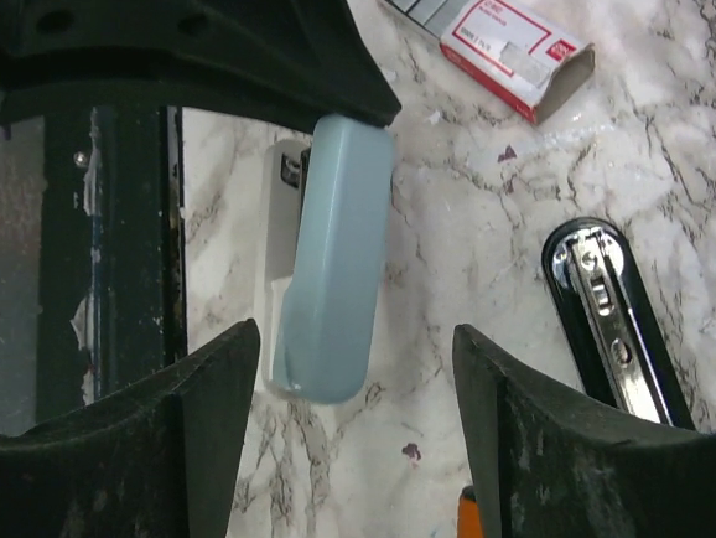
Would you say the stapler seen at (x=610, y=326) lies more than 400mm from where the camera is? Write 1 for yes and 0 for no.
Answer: 0
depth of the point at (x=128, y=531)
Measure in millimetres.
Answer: 73
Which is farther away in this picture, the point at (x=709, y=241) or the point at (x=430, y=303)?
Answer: point at (x=430, y=303)
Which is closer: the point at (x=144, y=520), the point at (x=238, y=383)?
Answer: point at (x=144, y=520)
